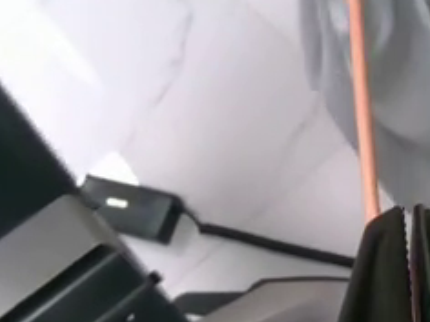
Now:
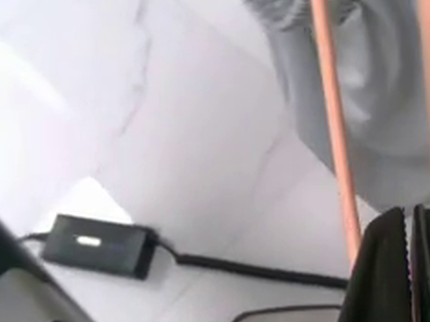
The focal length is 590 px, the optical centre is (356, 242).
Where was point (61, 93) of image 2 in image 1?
[100, 60]
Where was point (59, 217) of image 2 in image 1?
[88, 178]
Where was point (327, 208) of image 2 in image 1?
[347, 190]
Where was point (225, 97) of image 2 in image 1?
[258, 75]
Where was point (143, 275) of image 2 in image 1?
[166, 240]
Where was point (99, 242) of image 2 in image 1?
[126, 205]
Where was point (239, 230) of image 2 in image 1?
[262, 204]
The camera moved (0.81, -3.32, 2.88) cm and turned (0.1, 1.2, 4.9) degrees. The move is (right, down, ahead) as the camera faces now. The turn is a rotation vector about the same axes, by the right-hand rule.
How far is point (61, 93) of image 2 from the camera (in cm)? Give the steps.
In image 1: (100, 60)
Lens distortion: small
Without the rotation = (100, 60) rotated by (-0.1, -1.2, -4.9) degrees = (71, 83)
Parallax in x = 71 − 61 = 10 px
Pixels from centre = 71 − 356 = -285 px
Depth = (focal length × move right − pixels from centre × move ahead) / parallax = (590 × 0.81 − (-285) × 2.88) / 10 = (477.9 − (-820.8)) / 10 = 1298.7 / 10 = 129.9 cm
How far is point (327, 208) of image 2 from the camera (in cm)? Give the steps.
In image 1: (347, 190)
Lens distortion: small
Without the rotation = (347, 190) rotated by (-0.1, -1.2, -4.9) degrees = (330, 192)
Parallax in y = 192 − 208 = -16 px
Pixels from centre = 192 − 242 = -50 px
Depth = (focal length × move down − pixels from centre × move ahead) / parallax = (590 × (-3.32) − (-50) × 2.88) / (-16) = (-1958.8 − (-144)) / (-16) = -1814.8 / (-16) = 113.4 cm
